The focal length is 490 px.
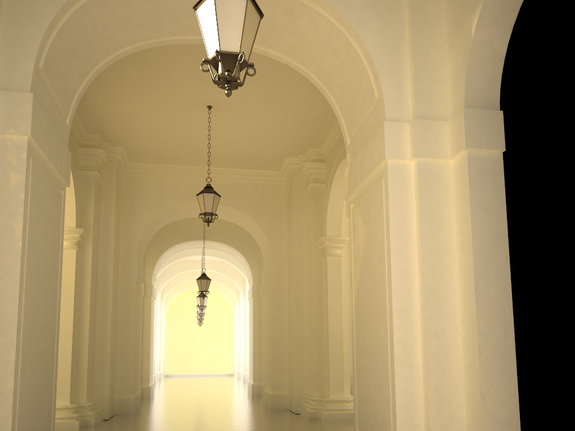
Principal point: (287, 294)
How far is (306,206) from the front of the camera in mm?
12775

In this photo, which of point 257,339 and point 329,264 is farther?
point 257,339

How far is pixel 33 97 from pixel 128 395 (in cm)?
919

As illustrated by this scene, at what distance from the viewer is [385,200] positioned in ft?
17.5

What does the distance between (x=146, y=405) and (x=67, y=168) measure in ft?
33.4

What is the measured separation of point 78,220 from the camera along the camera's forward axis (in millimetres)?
11015

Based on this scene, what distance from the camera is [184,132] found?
37.3 ft

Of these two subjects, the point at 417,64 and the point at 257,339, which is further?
the point at 257,339

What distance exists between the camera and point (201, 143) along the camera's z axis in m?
11.9

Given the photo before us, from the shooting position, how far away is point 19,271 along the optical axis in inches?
177

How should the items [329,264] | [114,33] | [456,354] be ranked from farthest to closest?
1. [329,264]
2. [114,33]
3. [456,354]

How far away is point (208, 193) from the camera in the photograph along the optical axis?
9.74 meters

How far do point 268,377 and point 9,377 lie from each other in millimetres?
9785

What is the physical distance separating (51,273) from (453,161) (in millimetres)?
4583

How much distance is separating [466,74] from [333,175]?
20.1 ft

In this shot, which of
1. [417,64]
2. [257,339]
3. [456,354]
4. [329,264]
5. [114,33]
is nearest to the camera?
[456,354]

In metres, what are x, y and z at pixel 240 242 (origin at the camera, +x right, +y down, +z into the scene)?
(-1.73, -1.89, 18.16)

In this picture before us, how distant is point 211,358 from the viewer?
3920cm

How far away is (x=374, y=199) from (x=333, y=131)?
242 inches

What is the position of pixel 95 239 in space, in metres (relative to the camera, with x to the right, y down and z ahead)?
(-4.50, -1.27, 11.53)

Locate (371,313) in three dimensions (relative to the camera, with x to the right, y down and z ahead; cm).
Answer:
(98, 23, 574)

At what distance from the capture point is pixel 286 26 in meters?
6.05
